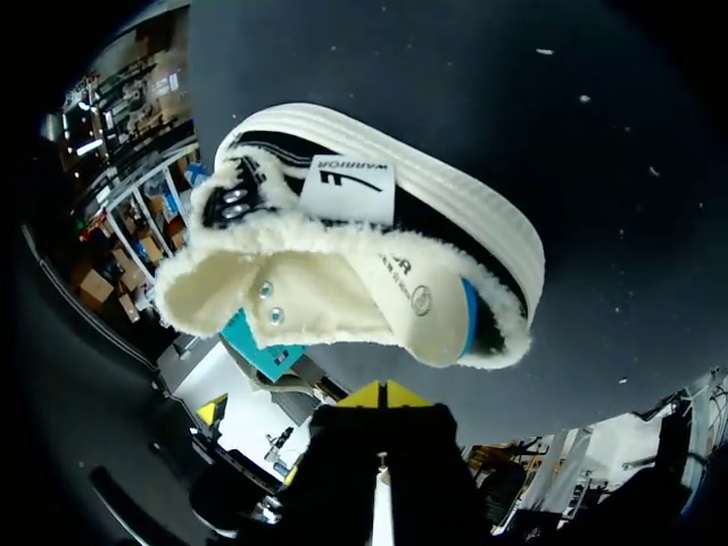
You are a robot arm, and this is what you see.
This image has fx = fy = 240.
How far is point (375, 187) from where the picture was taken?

Somewhere near 8.3 cm.

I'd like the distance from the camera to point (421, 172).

9.0 cm or so.

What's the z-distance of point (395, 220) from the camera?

About 8.3 cm.

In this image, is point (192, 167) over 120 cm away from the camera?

Yes.

